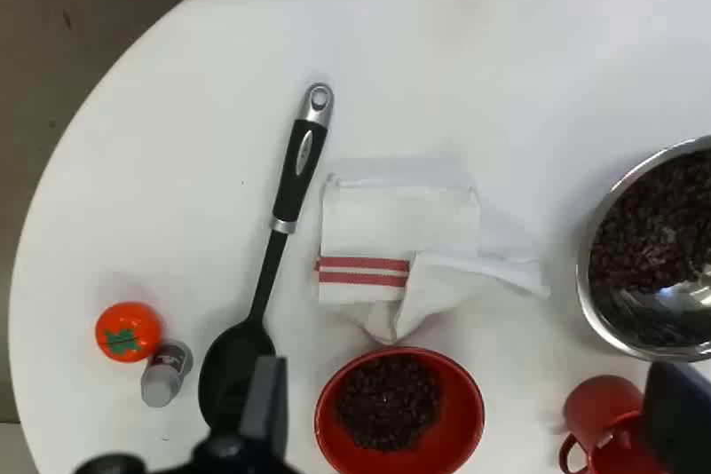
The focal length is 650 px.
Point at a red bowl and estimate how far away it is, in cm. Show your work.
Location: (456, 441)
Edges: (314, 419), (484, 419)
Size in pixels = 484 − 314 = 170 px
True size ≈ 15.2 cm
Depth = focal length × true size / size in pixels = 650 × 15.2 / 170 = 58.1 cm
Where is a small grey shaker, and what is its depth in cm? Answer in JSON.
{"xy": [165, 375], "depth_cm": 59.6}
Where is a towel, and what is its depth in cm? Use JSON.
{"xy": [398, 218], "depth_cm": 55.0}
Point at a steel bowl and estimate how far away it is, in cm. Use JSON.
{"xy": [707, 254], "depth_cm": 56.6}
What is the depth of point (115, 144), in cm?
58.0
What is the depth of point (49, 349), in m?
0.662
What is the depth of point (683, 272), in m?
0.575
